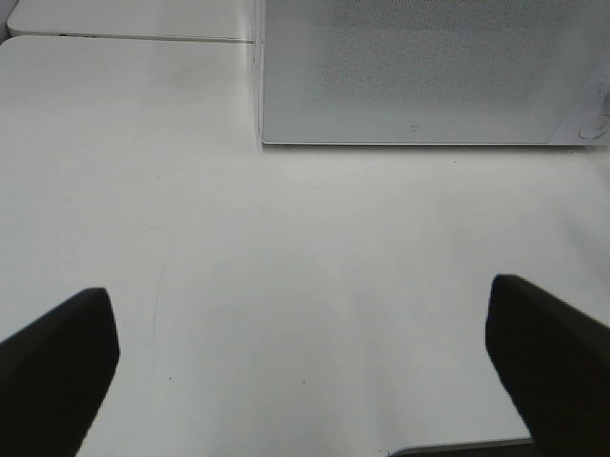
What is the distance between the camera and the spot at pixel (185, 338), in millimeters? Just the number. 395
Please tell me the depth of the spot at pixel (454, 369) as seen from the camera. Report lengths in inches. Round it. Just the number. 16
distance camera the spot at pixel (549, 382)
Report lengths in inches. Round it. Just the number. 4
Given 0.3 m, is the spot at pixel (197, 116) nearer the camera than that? no
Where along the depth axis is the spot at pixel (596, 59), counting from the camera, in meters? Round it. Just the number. 0.50
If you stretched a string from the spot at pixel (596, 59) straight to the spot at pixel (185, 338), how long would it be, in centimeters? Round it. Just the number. 50
